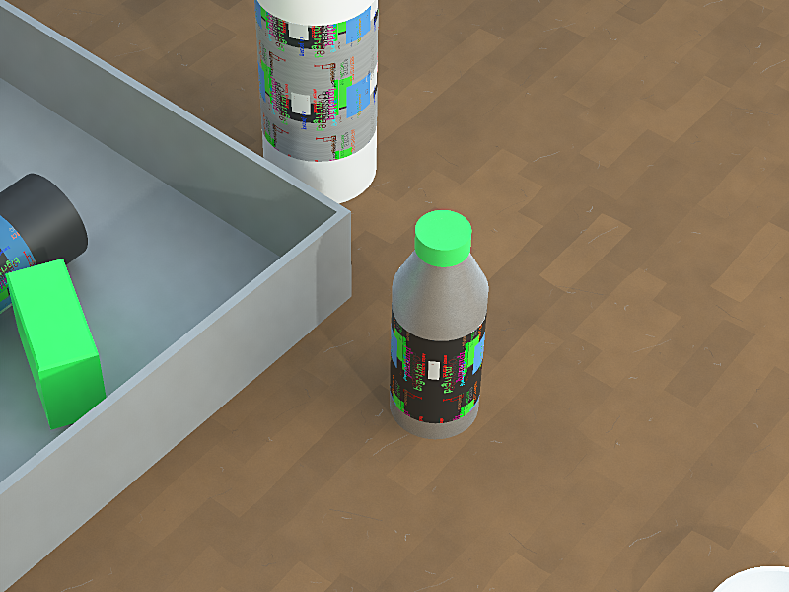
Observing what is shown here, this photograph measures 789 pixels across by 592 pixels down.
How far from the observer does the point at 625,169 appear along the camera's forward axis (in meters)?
1.127

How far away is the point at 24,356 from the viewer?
1002 millimetres

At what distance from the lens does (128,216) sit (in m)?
1.084

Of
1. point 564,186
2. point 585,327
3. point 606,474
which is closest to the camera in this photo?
point 606,474

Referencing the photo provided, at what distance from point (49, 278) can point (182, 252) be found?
0.379 feet

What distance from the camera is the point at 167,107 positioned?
1.049 metres

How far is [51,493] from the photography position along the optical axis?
88.3cm

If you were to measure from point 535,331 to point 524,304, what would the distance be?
0.075ft

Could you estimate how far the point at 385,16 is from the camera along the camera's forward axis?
1236mm

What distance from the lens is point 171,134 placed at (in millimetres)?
1065

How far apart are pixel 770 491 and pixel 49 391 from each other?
41.4 cm

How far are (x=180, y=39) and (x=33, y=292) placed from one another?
31.7 centimetres

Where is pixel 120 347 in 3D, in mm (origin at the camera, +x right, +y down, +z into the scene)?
(-166, 31, 1008)

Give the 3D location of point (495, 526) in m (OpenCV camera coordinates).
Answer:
(0.057, 0.129, 0.927)

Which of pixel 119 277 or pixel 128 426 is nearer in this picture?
pixel 128 426

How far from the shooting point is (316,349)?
3.324 feet

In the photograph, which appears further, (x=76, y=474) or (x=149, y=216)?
(x=149, y=216)
